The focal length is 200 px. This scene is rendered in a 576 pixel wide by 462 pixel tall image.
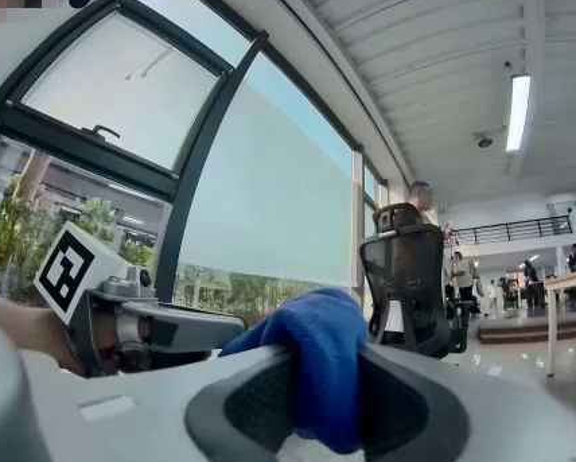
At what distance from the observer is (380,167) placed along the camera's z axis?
9.422 ft

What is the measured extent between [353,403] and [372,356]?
24mm

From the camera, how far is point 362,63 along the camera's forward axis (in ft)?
5.478

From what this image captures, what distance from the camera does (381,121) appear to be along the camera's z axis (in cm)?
214.8

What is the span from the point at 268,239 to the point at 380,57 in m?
2.048

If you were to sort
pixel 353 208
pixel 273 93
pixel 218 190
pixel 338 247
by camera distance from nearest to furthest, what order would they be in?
pixel 218 190 → pixel 273 93 → pixel 338 247 → pixel 353 208

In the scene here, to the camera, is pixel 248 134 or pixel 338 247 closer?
pixel 248 134

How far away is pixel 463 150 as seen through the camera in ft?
7.431

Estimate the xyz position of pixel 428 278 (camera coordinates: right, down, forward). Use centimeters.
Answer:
(66.6, 22.4, 80.8)

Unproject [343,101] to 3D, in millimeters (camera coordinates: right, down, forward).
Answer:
(547, -1407, 1949)

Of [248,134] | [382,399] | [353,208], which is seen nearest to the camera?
[382,399]

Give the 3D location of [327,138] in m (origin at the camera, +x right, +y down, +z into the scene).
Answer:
(0.385, -0.973, 2.002)

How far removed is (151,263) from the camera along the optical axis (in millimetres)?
788

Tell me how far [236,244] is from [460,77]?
2680mm

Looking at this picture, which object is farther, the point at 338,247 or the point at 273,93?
the point at 338,247

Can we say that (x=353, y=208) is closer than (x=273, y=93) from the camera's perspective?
No

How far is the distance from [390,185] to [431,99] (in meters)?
1.524

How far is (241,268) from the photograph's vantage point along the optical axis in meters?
1.121

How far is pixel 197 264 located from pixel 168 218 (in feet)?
0.827

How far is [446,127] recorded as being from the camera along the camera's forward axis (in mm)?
2043

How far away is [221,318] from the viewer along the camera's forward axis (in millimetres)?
158

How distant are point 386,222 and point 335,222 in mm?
878

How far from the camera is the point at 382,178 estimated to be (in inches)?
121.83
